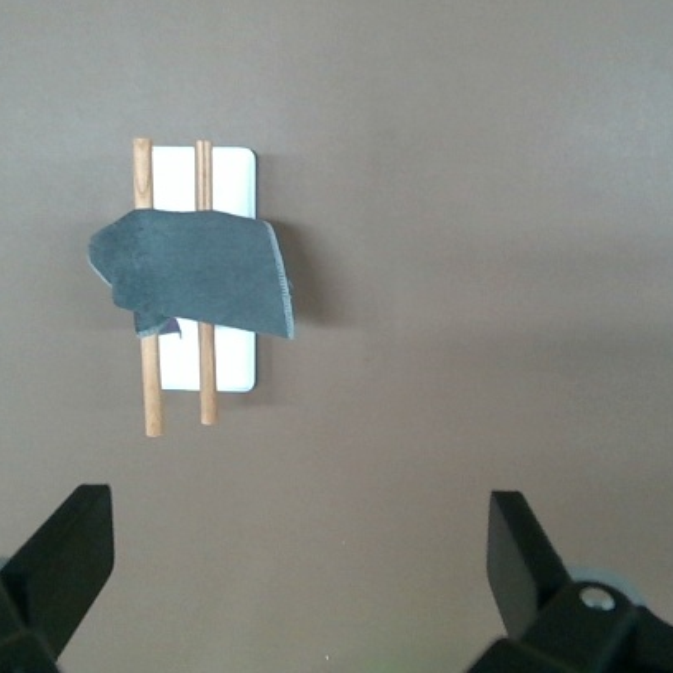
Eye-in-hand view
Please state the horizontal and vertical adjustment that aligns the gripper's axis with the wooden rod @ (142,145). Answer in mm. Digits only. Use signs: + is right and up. (-146, 140)
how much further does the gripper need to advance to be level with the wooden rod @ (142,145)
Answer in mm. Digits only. 343
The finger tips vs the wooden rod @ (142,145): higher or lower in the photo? lower
